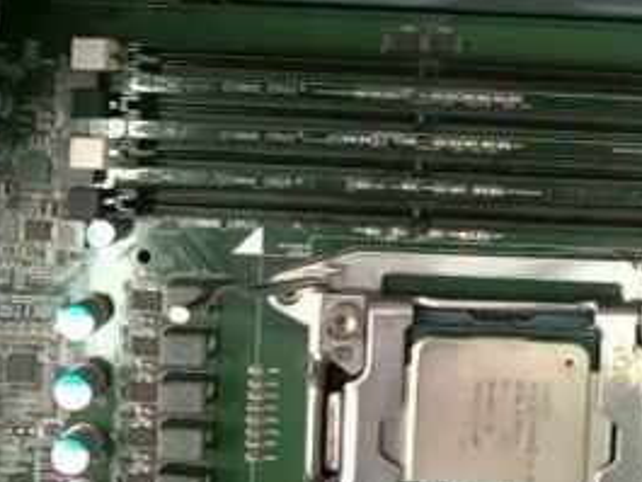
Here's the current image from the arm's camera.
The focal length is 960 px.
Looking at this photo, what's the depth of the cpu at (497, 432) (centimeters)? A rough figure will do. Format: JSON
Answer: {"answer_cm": 21}
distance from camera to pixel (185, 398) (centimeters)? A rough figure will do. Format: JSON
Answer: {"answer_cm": 21}
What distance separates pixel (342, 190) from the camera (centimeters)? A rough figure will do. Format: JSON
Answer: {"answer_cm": 21}
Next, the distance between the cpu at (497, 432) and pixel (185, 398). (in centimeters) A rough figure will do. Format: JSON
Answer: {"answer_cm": 7}
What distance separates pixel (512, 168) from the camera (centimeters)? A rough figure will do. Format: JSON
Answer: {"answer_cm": 21}
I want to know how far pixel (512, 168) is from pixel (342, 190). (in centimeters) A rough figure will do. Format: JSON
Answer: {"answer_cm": 4}
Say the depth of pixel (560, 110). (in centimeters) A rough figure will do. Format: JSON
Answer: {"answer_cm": 21}
